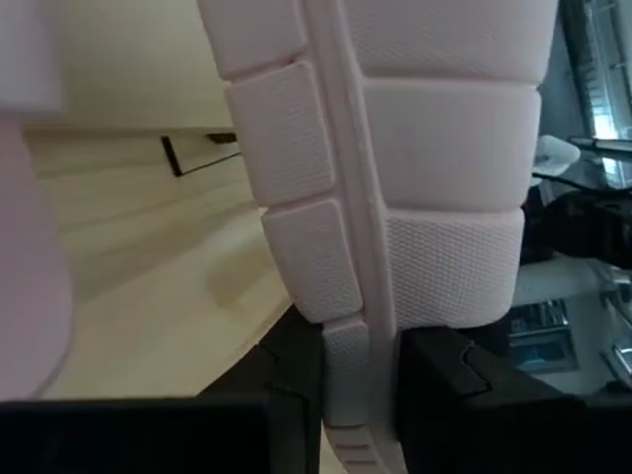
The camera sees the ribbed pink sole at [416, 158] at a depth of 8.1cm.
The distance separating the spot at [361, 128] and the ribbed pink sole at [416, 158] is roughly 1.2cm.
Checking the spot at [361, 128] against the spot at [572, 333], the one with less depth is the spot at [361, 128].
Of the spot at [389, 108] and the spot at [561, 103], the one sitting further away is the spot at [561, 103].
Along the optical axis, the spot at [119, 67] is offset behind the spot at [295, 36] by 9.4cm.
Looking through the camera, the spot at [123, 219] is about 34.7cm away.
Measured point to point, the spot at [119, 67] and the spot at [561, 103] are 505.0cm apart.
